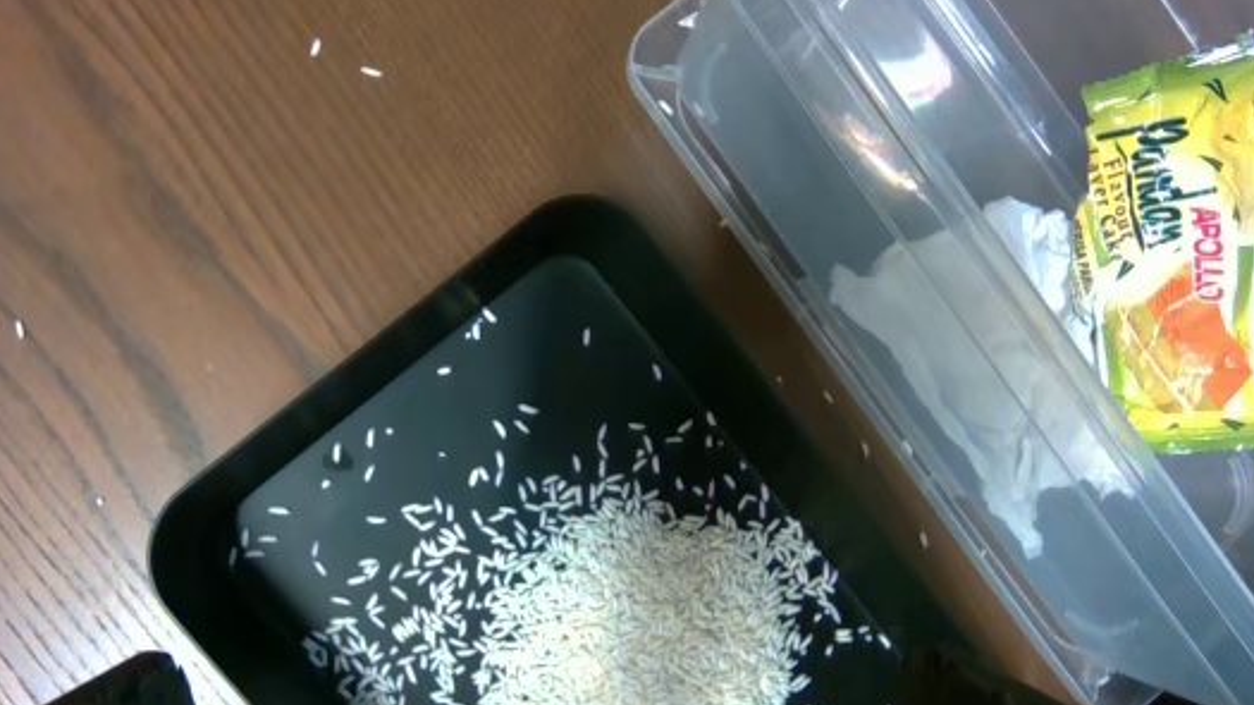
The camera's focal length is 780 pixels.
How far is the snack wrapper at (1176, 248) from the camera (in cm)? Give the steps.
Physical size ~ 13.0 cm
Edge pixels: (1163, 64), (1192, 448)
Apparent size = sqrt((1192 - 1163)**2 + (448 - 64)**2) = 385 px
Distance = focal length * physical size / apparent size = 780 * 13.0 / 385 = 26.3 cm
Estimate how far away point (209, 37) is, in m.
0.274
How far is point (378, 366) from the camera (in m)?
0.268
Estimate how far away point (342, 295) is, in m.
0.277
